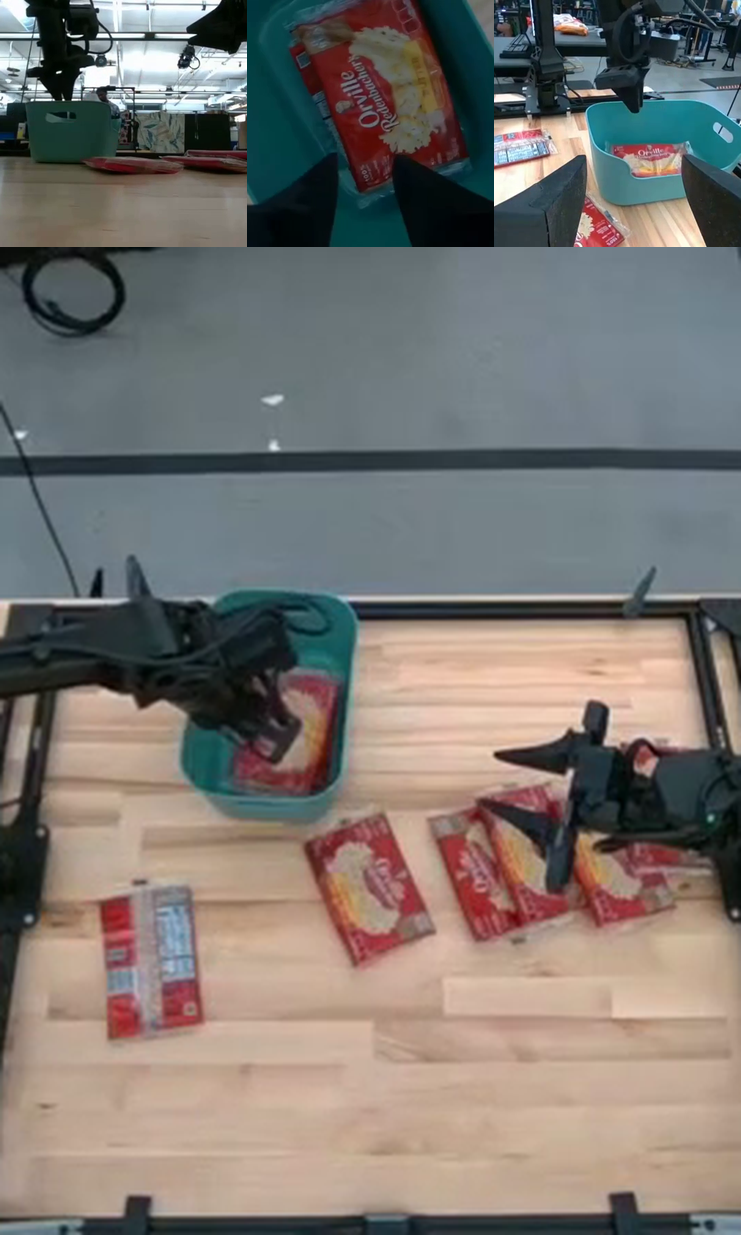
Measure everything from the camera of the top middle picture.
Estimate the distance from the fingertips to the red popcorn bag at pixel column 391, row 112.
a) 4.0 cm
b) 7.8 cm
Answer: b
